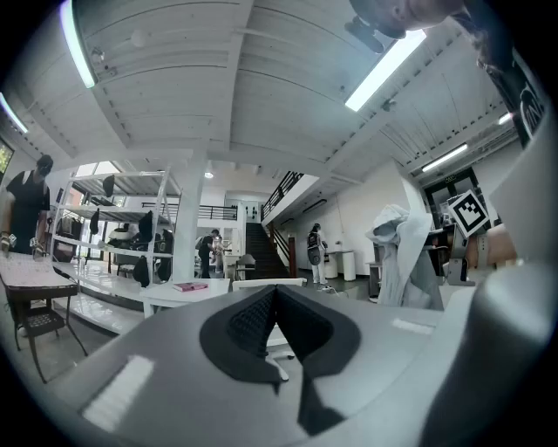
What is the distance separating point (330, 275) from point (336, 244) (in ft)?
3.282

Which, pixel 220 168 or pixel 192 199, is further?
pixel 220 168

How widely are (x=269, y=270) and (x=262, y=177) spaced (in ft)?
21.996

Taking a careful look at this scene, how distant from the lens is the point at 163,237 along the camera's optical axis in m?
1.309

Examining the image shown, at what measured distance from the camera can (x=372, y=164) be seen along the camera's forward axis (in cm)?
268.8

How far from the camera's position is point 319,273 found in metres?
3.202

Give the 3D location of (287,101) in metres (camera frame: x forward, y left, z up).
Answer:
(1.425, -0.125, 1.639)

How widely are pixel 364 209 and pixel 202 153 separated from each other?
3.841m

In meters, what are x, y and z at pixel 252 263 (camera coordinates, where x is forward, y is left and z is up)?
(3.374, 0.684, -1.106)

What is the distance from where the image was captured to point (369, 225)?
3009 mm

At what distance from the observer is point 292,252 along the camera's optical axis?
419.9cm

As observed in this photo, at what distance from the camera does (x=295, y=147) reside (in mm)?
2295

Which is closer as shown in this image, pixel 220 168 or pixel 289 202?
pixel 289 202

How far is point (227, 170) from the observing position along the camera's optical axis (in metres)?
8.162

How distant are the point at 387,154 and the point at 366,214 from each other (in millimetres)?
1574

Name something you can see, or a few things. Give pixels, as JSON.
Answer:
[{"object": "garment", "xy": [404, 262]}, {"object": "staircase", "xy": [253, 249]}]

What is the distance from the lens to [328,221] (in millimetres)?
4404

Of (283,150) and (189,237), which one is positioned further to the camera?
(283,150)
